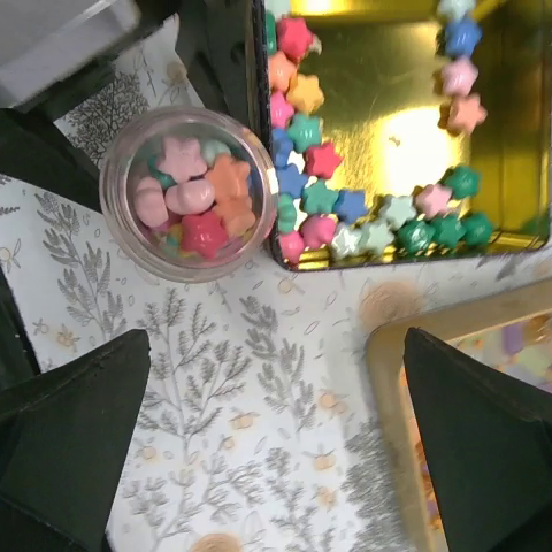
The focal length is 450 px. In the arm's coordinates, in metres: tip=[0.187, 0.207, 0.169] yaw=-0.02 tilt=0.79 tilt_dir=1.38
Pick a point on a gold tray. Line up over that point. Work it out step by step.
Gold tray: at (378, 63)
Spot straight below the gripper: (241, 286)
Offset right in the image ≈ 0.090 m
Offset up in the image ≈ 0.146 m
Image right, in the arm's axes = (cos(yaw), sin(yaw)) = (cos(-0.02), sin(-0.02)) = (1.000, -0.020)
Image up, in the arm's axes = (-sin(yaw), cos(yaw)) = (0.020, 1.000)
Move = offset right × image right + offset up × image up = 0.090 × (1.000, -0.020) + 0.146 × (0.020, 1.000) = (0.093, 0.144) m
Goal = tip + move = (0.187, 0.207) + (0.093, 0.144) = (0.280, 0.351) m
Distance to move = √(0.093² + 0.144²) = 0.171 m
Lined up to begin with (within 0.02 m)? 0.171 ≥ 0.02, so no
